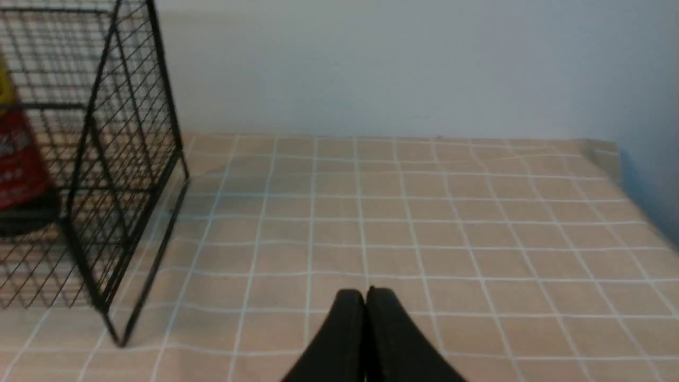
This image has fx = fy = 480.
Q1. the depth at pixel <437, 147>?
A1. About 606 millimetres

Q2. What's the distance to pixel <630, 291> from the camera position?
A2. About 423 millimetres

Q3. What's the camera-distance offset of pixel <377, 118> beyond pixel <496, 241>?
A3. About 139 millimetres

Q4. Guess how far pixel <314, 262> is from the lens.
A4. About 434 millimetres

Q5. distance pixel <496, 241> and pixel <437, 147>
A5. About 174 millimetres

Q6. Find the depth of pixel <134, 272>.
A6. About 412 millimetres

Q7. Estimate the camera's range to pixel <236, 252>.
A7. About 440 millimetres

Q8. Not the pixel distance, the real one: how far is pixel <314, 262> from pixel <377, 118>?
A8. About 246 millimetres

